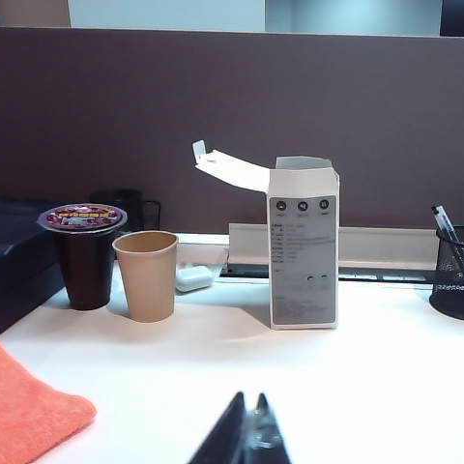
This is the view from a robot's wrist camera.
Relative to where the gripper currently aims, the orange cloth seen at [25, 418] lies 207 mm to the left and 222 mm down.
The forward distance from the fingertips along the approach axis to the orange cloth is 170 mm.
